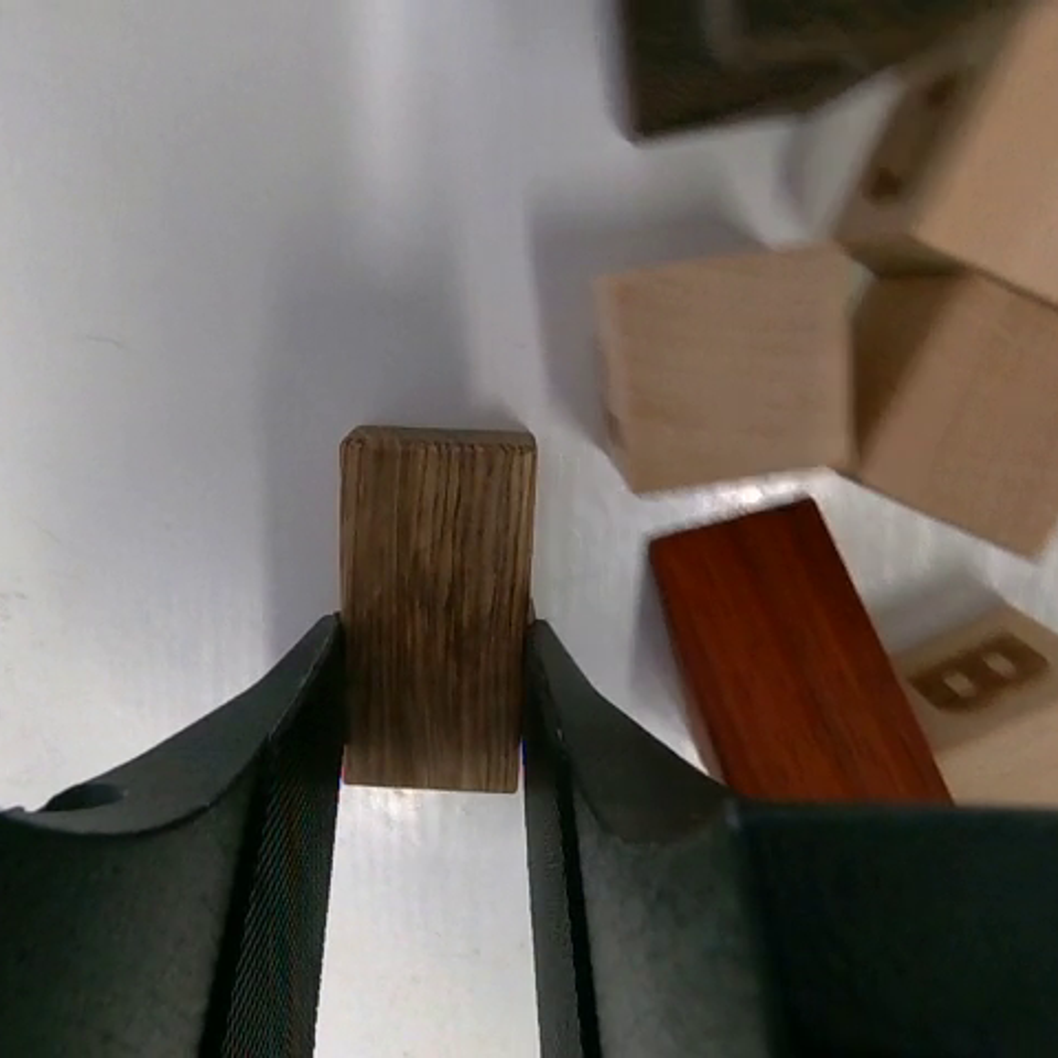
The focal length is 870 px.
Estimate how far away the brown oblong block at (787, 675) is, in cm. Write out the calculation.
Real size: about 3.1 cm
Edge pixels: (690, 717), (875, 638)
Apparent size = sqrt((875 - 690)^2 + (717 - 638)^2) = 201 px
Distance = focal length * real size / apparent size = 870 * 3.1 / 201 = 13.4 cm
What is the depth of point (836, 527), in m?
0.147
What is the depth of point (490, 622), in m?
0.138
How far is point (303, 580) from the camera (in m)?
0.151
